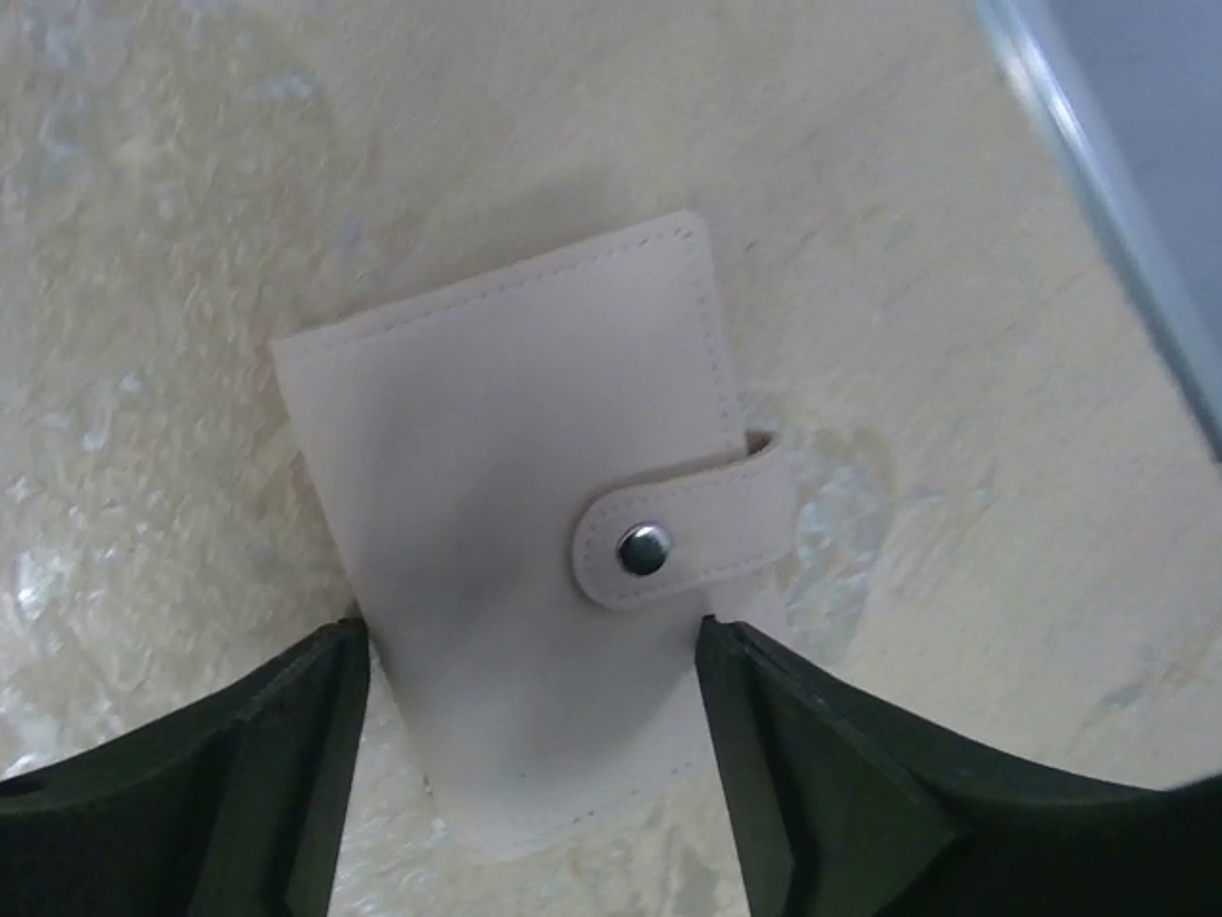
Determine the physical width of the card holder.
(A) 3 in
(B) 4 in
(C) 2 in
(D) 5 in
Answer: (B) 4 in
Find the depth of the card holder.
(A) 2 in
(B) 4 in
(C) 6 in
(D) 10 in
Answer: (C) 6 in
